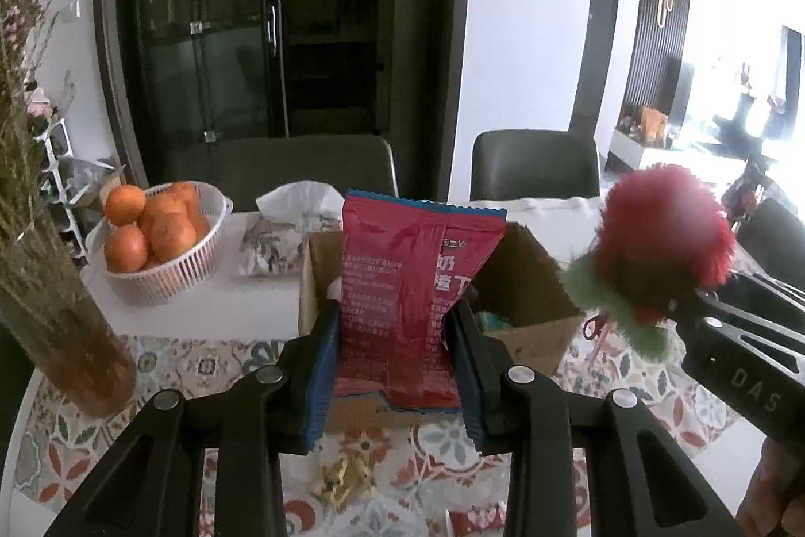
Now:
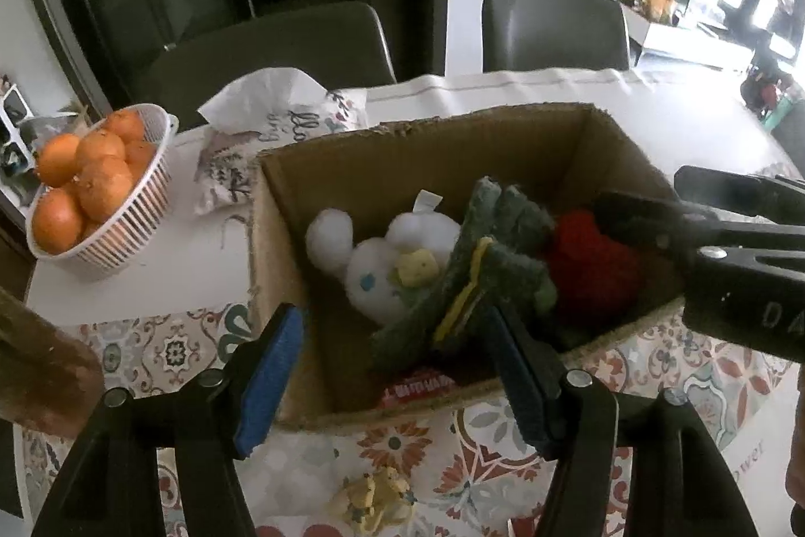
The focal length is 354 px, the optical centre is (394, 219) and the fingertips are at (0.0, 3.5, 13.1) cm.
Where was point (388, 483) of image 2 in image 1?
[357, 467]
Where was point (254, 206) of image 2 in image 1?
[303, 267]
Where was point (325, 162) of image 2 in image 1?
[347, 244]
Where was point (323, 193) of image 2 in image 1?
[342, 265]
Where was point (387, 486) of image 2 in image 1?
[356, 469]
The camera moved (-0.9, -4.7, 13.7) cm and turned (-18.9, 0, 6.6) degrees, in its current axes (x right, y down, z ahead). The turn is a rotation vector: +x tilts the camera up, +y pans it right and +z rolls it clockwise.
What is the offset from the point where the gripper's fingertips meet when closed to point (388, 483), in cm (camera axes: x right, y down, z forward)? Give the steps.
Same point in image 1: (357, 467)
Lens distortion: significant, but it mostly cancels in the depth
Without the rotation = (357, 467) rotated by (18.9, 0, -6.6) degrees = (381, 324)
Shift in y = 324 - 483 = -159 px
Pixels from centre = 324 - 219 = 105 px
Depth = (focal length * move down - pixels from centre * move ahead) / shift = (354 * (-4.7) - 105 * 13.7) / (-159) = (-1663.8 - 1438.5) / (-159) = -3102.3 / (-159) = 19.5 cm
Right of the camera ~ -0.4 cm
Down from the camera ~ 18.2 cm
Offset = (right, down, depth) - fingertips = (-0.4, 18.2, 19.5) - (0.0, 3.5, 13.1) = (-0.4, 14.7, 6.4) cm
Between the fingers? no
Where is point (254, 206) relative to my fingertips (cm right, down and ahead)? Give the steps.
Same point in image 1: (303, 267)
Lens distortion: too large to triangulate
Depth ~ 16.8 cm
Right of the camera ~ -7.0 cm
Down from the camera ~ -0.7 cm
Offset = (right, down, depth) - fingertips = (-7.0, -0.7, 16.8) - (0.0, 3.5, 13.1) = (-7.0, -4.2, 3.7) cm
Between the fingers? no
